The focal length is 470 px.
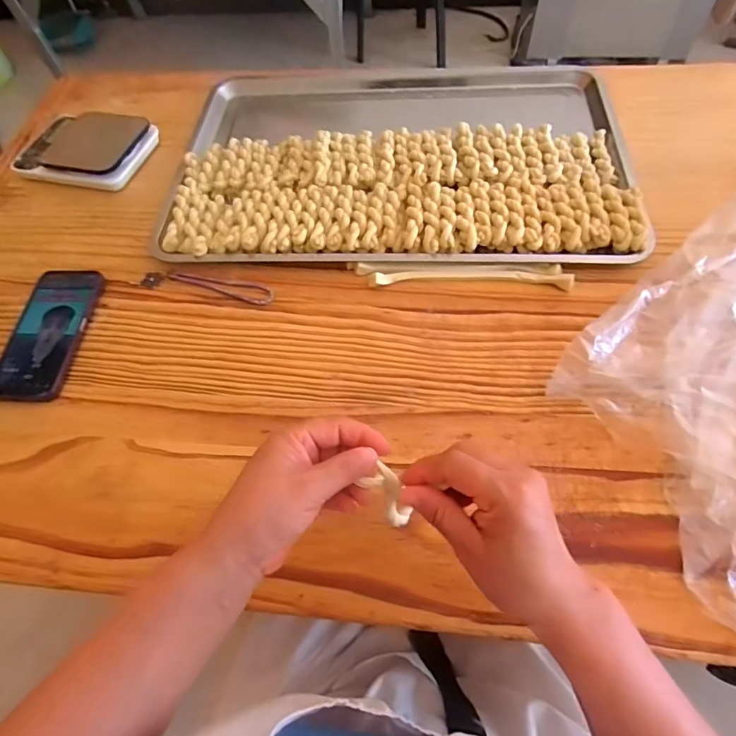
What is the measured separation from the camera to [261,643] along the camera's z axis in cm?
45.2

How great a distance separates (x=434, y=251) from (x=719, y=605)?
15.39 inches

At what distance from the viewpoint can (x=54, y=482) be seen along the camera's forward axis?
0.428 m

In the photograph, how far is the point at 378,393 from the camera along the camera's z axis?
45.5 centimetres

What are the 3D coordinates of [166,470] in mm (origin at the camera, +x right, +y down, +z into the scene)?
(-185, 94, 432)

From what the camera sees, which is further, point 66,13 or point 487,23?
point 66,13

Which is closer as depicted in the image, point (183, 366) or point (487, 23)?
point (183, 366)

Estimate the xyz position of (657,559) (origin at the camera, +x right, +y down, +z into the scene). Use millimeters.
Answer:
(225, 149, 366)

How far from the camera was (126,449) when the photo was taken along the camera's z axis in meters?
0.442

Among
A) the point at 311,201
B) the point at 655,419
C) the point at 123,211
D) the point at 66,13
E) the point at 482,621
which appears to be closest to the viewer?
the point at 482,621

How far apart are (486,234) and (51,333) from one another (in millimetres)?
475

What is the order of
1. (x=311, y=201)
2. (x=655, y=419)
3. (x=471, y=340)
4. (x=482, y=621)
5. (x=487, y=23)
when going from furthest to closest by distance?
(x=487, y=23) > (x=311, y=201) > (x=471, y=340) > (x=655, y=419) > (x=482, y=621)

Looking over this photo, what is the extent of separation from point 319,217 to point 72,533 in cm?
39.4

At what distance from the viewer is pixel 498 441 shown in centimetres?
42.6

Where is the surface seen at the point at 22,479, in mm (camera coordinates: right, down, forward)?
(-317, 102, 434)

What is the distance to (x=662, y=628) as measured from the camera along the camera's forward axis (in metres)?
0.346

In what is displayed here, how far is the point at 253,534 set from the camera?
25.8cm

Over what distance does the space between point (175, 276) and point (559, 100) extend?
1.832ft

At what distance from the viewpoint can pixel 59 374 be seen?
18.90 inches

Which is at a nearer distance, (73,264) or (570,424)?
(570,424)

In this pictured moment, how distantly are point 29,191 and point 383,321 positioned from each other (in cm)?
52.5

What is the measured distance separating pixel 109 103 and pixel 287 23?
1554 millimetres

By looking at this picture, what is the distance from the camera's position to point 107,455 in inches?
17.29
